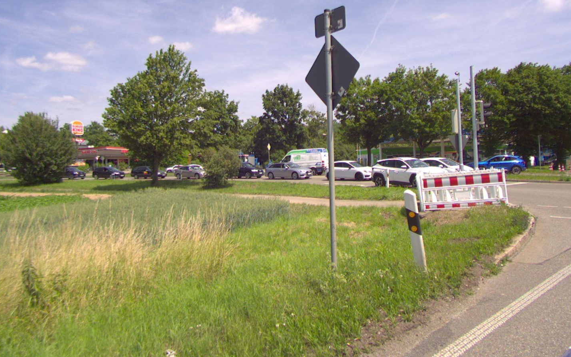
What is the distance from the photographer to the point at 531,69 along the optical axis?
43.9m

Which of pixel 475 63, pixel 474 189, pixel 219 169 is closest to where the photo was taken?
pixel 475 63

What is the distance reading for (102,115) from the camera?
29.7m

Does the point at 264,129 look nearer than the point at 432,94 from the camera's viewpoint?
No

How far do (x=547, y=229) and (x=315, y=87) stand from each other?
6.37 m

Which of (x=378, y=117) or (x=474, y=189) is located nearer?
(x=474, y=189)

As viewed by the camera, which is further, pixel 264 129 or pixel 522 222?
pixel 264 129

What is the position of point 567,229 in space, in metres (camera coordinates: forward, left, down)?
(8.24, -5.57, 0.96)

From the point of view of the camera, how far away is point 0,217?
573 inches

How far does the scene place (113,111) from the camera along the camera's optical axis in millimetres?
28927

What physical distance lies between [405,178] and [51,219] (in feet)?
54.7

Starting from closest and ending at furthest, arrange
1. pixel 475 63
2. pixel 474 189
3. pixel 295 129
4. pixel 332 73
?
pixel 332 73
pixel 475 63
pixel 474 189
pixel 295 129

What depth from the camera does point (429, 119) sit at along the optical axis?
45113 millimetres

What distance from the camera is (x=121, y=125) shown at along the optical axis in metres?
30.1

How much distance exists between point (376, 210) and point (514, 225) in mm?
5651

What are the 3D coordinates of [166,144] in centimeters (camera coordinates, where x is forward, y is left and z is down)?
(3055, 940, -259)

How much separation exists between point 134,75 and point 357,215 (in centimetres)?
2567

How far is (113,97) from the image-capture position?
99.6 ft

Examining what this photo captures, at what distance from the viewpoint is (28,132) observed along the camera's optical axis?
118 feet

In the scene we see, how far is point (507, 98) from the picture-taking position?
44015 millimetres

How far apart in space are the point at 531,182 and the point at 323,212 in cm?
1407

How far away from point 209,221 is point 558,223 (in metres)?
8.76

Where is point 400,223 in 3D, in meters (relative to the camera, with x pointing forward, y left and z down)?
(10.78, -3.03, 1.13)
